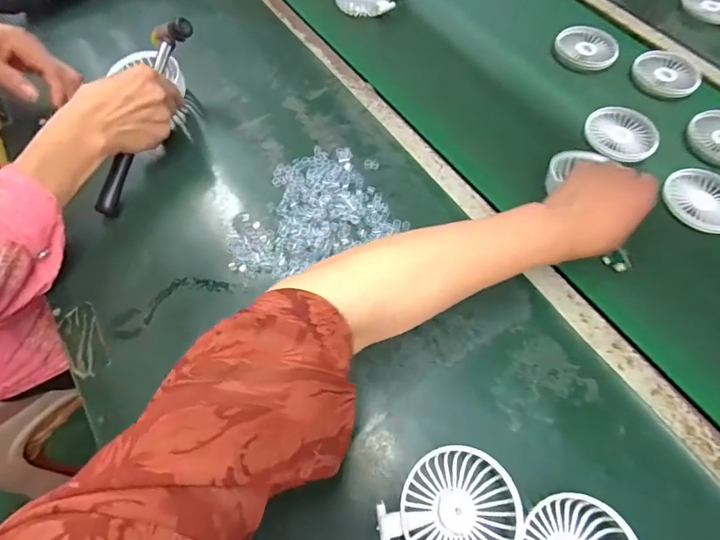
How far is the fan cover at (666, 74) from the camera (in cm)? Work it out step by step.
Edge pixels: (632, 63), (700, 86)
Physical size ≈ 10.1 cm
Size in pixels = √((700 - 632)² + (86 - 63)²) = 72 px
Focal length ≈ 420 px
Depth = focal length × physical size / size in pixels = 420 × 10.1 / 72 = 58.9 cm
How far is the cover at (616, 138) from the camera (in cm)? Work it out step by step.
Edge pixels: (583, 133), (659, 133)
Physical size ≈ 9.8 cm
Size in pixels = 659 - 583 = 76 px
Depth = focal length × physical size / size in pixels = 420 × 9.8 / 76 = 54.2 cm
